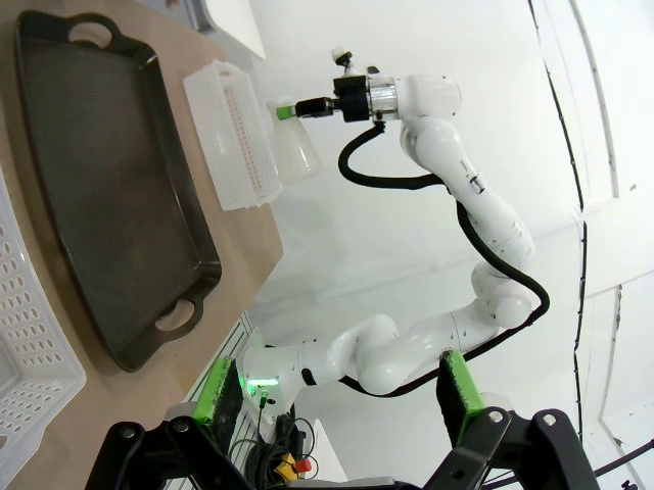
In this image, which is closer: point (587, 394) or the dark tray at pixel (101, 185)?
dark tray at pixel (101, 185)

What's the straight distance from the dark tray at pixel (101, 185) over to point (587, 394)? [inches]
101.7

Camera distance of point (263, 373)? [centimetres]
90.5

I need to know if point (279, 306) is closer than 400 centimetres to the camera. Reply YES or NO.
YES

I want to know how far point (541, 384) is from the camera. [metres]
1.807

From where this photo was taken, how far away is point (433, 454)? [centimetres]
203.1

